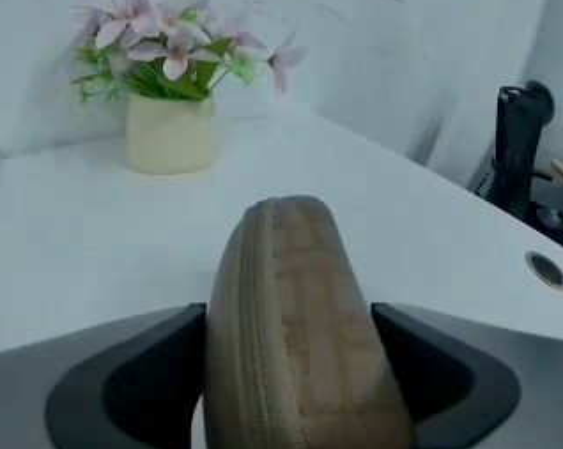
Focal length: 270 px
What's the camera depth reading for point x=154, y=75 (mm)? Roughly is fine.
196 millimetres
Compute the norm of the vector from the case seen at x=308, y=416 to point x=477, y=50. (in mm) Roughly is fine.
1841 millimetres
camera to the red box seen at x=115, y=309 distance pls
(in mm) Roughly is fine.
No red box in this image
